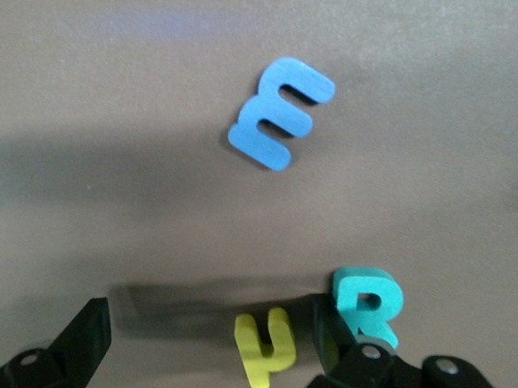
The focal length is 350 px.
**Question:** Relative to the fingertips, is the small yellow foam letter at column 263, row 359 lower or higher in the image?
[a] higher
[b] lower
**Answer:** [b]

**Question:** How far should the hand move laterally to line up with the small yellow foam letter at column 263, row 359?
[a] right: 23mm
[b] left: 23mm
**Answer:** [a]

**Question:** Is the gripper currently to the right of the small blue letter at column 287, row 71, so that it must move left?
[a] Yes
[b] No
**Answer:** [b]

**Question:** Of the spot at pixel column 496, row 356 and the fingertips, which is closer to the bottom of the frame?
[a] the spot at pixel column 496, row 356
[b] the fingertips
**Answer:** [a]

